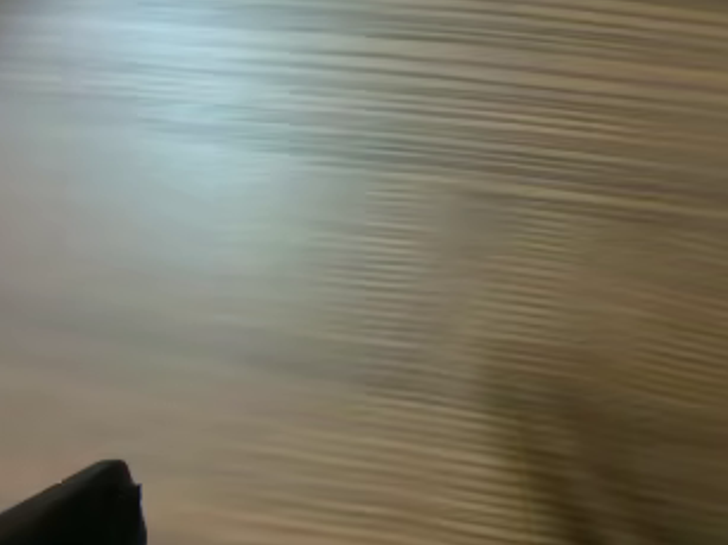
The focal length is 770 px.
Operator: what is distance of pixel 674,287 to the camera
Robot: I'd say 167 millimeters.
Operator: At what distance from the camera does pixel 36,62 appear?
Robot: That's 202 millimeters.
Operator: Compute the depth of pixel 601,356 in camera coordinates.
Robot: Estimated at 173 millimeters.
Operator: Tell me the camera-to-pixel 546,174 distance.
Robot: It's roughly 172 millimeters from the lens.
